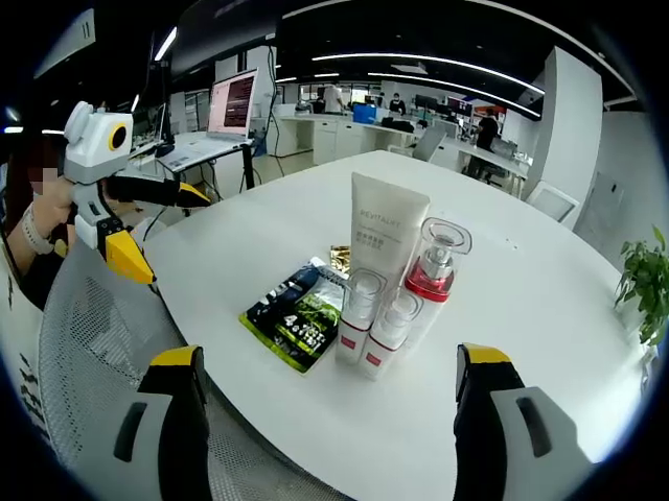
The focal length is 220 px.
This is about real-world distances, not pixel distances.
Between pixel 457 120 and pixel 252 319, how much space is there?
523.7 cm

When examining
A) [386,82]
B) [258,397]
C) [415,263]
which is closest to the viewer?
[415,263]

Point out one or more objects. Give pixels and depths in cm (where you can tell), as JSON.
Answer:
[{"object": "small gold packet", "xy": [340, 258], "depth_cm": 36.9}, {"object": "potted plant", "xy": [648, 278]}, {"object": "tall white tube", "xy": [385, 235], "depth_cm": 15.9}, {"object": "dark green sachet", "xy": [295, 313], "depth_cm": 27.6}]

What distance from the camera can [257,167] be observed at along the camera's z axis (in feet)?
10.053

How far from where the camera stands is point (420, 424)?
162 mm

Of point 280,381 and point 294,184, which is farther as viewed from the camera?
point 294,184

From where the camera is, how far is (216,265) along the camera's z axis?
0.344 m

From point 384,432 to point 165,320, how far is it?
0.318 metres

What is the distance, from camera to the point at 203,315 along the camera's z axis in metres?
0.261

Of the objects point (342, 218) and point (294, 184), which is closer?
point (342, 218)

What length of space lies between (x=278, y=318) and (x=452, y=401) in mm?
237

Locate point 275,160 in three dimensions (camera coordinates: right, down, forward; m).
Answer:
(-0.927, -1.520, 3.391)

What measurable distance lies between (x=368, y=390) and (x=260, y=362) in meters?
0.123

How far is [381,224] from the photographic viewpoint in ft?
0.518

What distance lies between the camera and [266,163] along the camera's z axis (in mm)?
3256

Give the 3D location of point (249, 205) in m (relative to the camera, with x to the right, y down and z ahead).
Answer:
(-0.206, -0.117, 0.524)

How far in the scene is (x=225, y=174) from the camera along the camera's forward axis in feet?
5.790

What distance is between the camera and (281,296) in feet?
0.980
